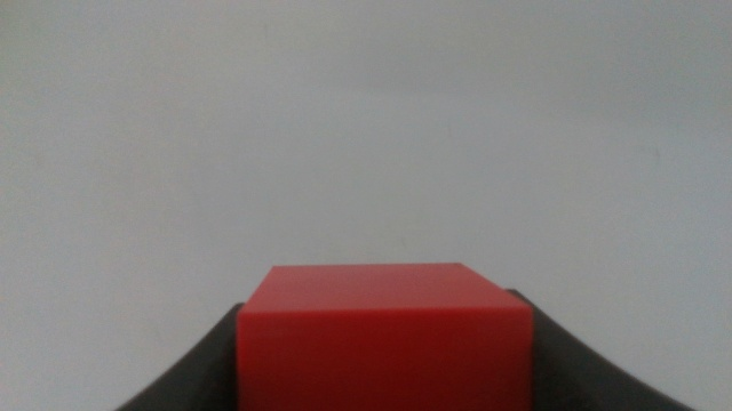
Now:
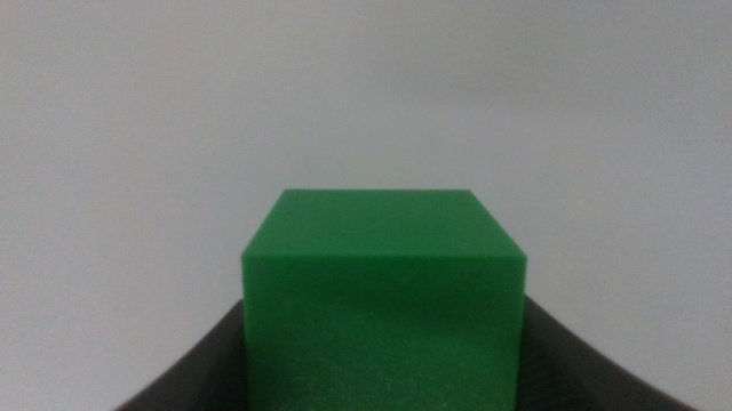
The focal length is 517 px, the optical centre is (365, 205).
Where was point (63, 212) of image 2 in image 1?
out of view
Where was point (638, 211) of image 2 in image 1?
[198, 95]
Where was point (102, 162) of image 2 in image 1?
out of view
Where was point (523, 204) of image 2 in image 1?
[91, 85]
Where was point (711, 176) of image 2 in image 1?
[262, 66]
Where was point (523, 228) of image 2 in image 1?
[90, 105]
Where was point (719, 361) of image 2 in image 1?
[282, 231]
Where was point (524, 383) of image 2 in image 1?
on the gripper
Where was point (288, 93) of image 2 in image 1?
out of view
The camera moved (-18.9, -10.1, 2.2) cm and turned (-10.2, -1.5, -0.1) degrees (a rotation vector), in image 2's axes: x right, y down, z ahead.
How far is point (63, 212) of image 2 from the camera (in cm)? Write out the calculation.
In image 1: out of view, so can't triangulate
Depth: about 20.3 cm
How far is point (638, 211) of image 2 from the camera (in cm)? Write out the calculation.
In image 1: (198, 95)
Lens distortion: small
With the camera's turn undone = (198, 95) rotated by (10.2, 1.5, 0.1) degrees = (204, -5)
Shift in x = 204 - 638 = -434 px
Pixels from centre = 204 - 365 = -161 px
Depth = (focal length * move right - pixels from centre * move ahead) / shift = (517 * (-18.9) - (-161) * 2.2) / (-434) = (-9771.3 - (-354.2)) / (-434) = -9417.1 / (-434) = 21.7 cm
